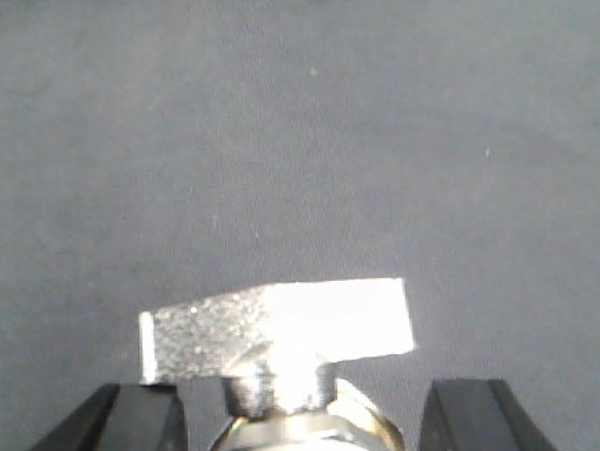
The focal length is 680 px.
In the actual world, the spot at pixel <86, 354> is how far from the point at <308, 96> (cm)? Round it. Roughly 29 cm.
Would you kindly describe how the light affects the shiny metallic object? Bright, overexposed glare on its surface
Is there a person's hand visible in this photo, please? No, there is no person's hand visible in the photo.
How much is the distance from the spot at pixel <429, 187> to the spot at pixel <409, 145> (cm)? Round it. Roughly 5 cm.
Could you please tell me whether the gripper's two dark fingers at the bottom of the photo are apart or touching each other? The two dark fingers are apart.
